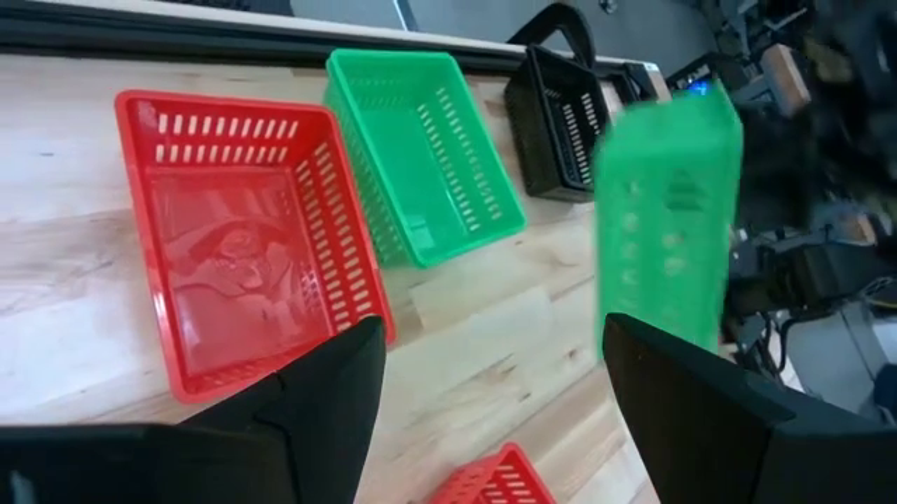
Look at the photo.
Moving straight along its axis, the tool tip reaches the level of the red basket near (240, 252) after sixteen centimetres.
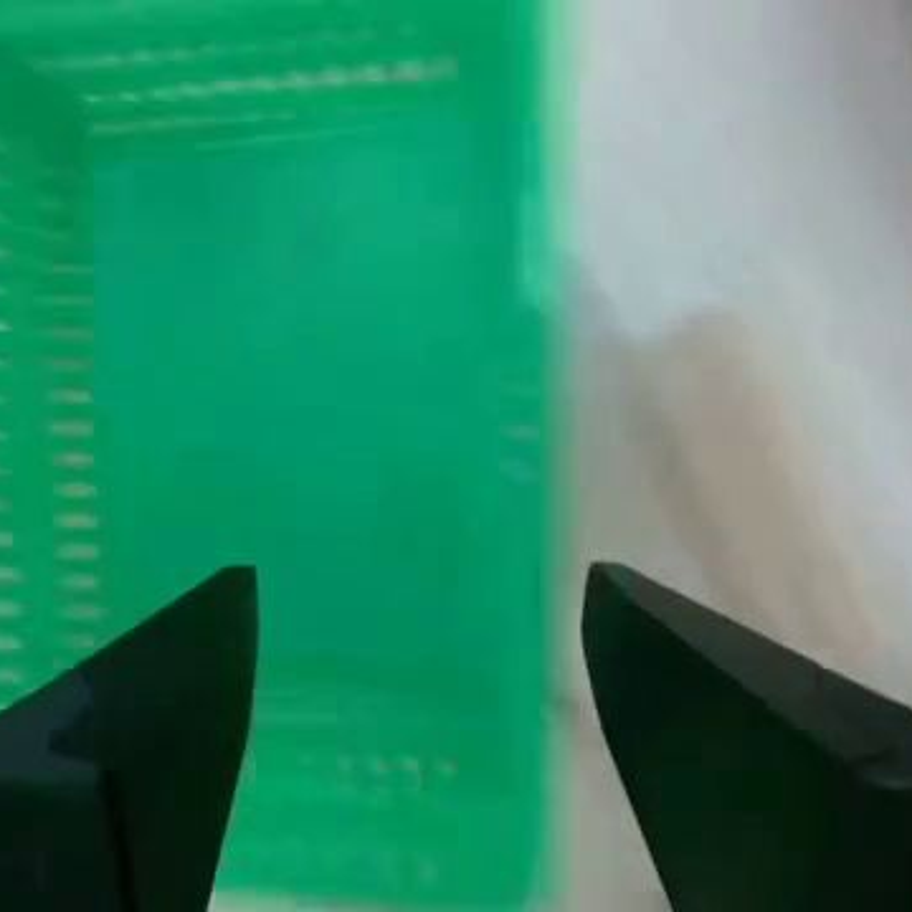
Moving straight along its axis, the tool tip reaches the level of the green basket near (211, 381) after eleven centimetres.
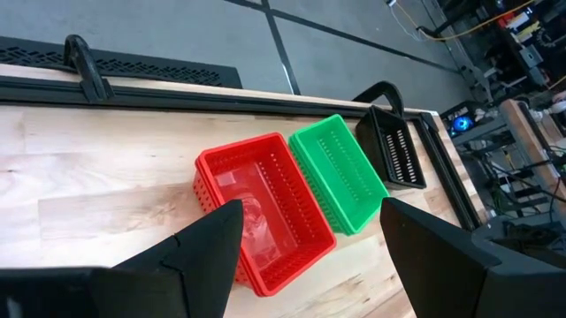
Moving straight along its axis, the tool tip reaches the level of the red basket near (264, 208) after twenty-three centimetres.
